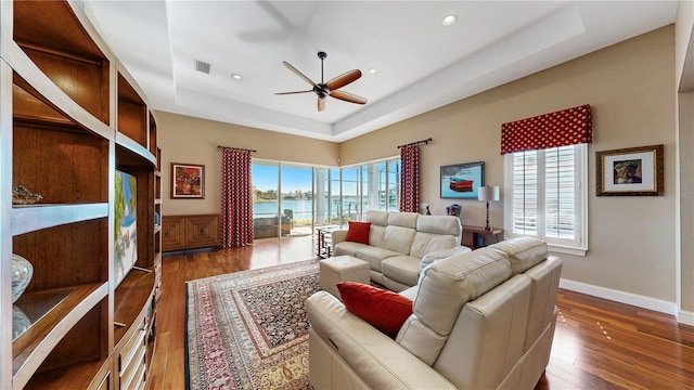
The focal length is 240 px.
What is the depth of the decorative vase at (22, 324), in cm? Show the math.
Edges: (15, 305), (15, 340)
Real span ≈ 10.3 cm
Apparent span = 340 - 305 = 35 px
Depth = focal length · real span / apparent span = 240 · 10.3 / 35 = 70.6 cm
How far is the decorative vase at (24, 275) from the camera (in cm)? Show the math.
Edges: (15, 253), (15, 302)
Real span ≈ 14.5 cm
Apparent span = 302 - 253 = 49 px
Depth = focal length · real span / apparent span = 240 · 14.5 / 49 = 71.0 cm
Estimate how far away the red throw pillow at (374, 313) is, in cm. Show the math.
Edges: (339, 283), (404, 322)
Real span ≈ 38.7 cm
Apparent span = √((404 - 339)² + (322 - 283)²) = 76 px
Depth = focal length · real span / apparent span = 240 · 38.7 / 76 = 122.2 cm
